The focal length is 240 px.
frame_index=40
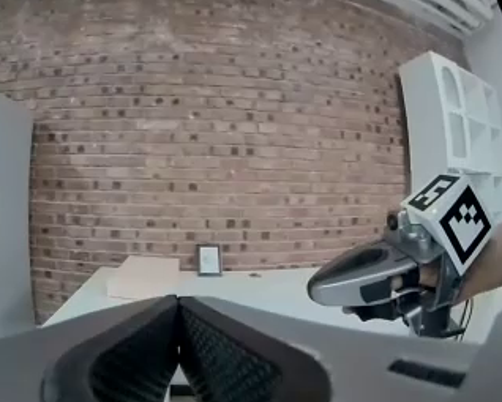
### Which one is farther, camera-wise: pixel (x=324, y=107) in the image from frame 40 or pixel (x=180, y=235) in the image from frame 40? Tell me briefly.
Pixel (x=324, y=107) in the image from frame 40 is further.

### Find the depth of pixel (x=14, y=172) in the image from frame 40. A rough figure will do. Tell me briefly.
Looks like 646 millimeters.

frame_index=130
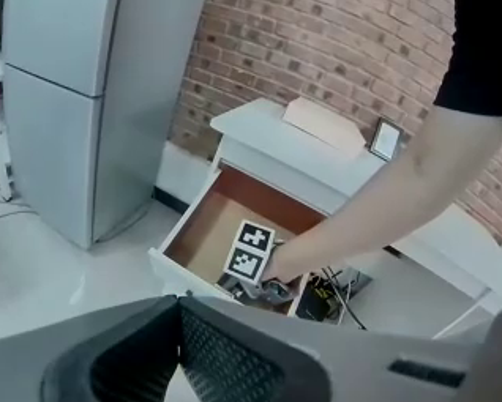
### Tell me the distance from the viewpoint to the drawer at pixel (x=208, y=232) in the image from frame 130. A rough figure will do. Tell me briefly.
It's about 606 millimeters away.

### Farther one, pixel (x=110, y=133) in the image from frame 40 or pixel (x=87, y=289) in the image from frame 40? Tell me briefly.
Pixel (x=110, y=133) in the image from frame 40 lies farther out.

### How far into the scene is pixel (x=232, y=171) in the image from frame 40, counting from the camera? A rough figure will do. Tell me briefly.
The depth is 1132 millimeters.

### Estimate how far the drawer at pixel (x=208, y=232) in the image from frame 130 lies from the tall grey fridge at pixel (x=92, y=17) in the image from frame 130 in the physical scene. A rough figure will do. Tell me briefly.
Somewhere around 604 millimeters.

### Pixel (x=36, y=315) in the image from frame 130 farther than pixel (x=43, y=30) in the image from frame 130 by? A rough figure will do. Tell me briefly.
by 171 millimeters

